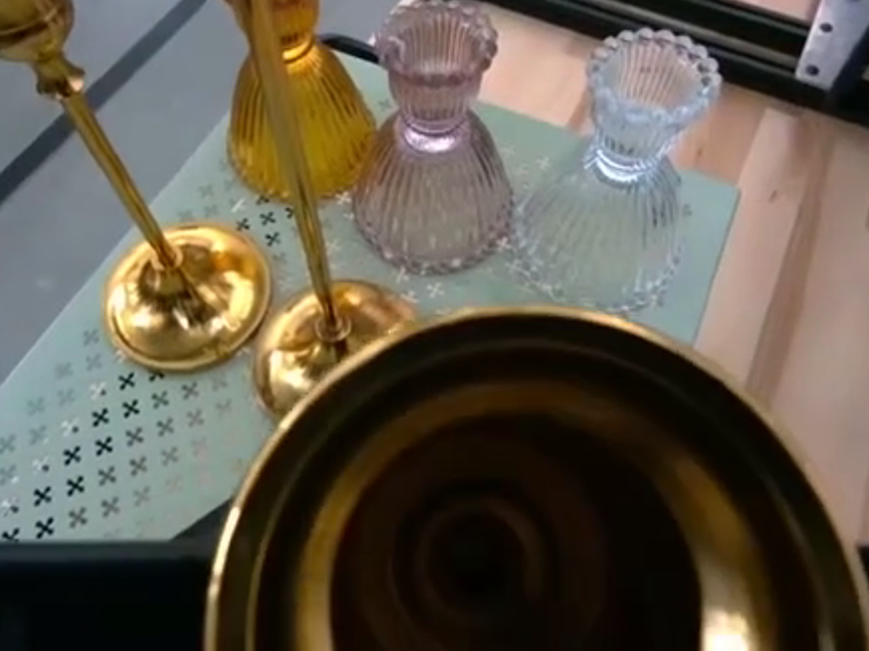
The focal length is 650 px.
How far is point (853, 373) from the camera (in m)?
0.39
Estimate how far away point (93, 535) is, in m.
0.22
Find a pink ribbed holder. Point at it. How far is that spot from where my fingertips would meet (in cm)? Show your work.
Where the fingertips would meet: pixel (454, 409), depth ≈ 11.0 cm
Pink ribbed holder: pixel (433, 161), depth ≈ 23.6 cm
Ahead = object depth - fingertip depth = 23.6 - 11.0 = 12.6 cm
Right of the fingertips ≈ 0.4 cm
Down from the fingertips ≈ -6.8 cm
Distance = √(ahead² + right² + down²) = √(12.6² + 0.4² + (-6.8)²) = 14.3 cm
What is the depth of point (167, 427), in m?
0.24
